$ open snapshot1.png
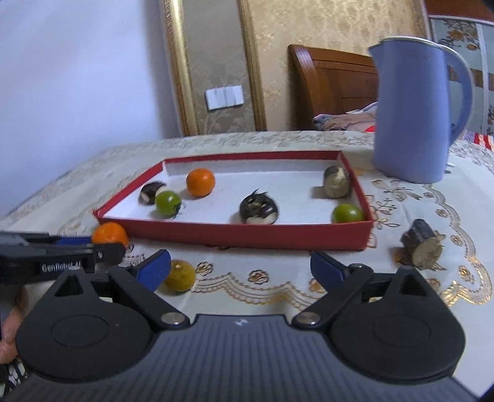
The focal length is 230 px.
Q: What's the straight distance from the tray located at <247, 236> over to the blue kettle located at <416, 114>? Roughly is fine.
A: Roughly 303 mm in a straight line.
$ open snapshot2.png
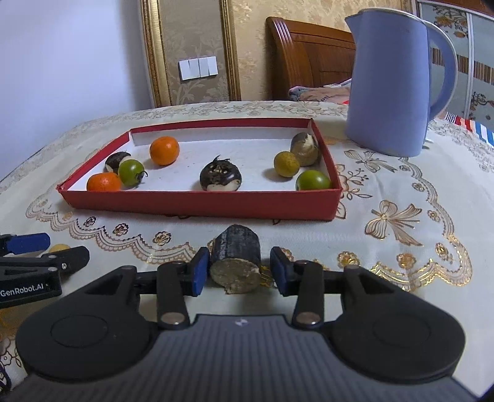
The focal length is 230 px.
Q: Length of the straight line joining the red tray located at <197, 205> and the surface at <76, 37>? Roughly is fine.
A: Estimated: 1003 mm.
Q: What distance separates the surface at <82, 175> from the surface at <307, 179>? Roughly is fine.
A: That's roughly 291 mm.
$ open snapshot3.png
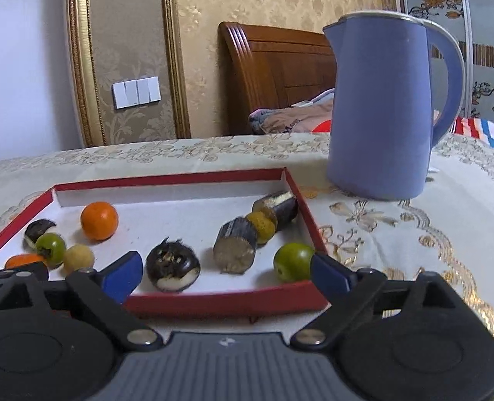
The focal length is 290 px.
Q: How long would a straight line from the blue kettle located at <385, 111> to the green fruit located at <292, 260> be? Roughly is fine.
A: 215 mm
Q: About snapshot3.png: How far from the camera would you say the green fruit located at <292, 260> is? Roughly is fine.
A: Looks like 199 mm.
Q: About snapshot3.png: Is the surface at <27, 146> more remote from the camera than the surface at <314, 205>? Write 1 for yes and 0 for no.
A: 1
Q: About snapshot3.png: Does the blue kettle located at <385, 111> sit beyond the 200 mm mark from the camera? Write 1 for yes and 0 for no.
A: 1
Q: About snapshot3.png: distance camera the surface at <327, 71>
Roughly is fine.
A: About 1477 mm from the camera.
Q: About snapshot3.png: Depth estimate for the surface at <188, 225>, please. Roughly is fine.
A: Looks like 293 mm.
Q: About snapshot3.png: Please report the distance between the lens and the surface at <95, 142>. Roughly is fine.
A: About 834 mm.
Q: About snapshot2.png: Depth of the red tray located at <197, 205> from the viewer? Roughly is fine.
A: Around 203 mm.
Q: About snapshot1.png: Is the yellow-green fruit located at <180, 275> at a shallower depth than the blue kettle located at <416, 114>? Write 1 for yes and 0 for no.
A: 1
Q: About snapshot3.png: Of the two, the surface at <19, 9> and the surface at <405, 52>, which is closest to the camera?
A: It looks like the surface at <405, 52> is nearer.
